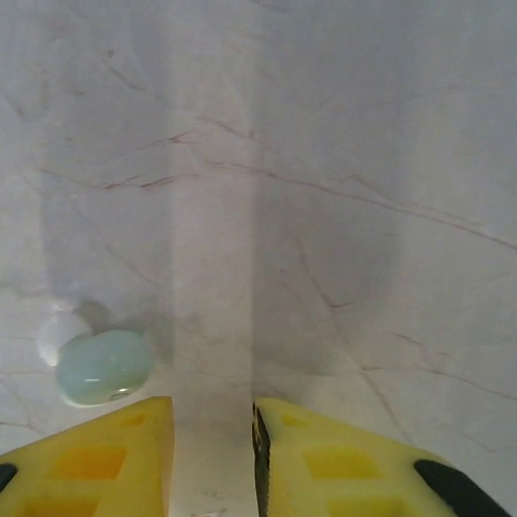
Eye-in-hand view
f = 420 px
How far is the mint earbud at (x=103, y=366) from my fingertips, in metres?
0.028 m
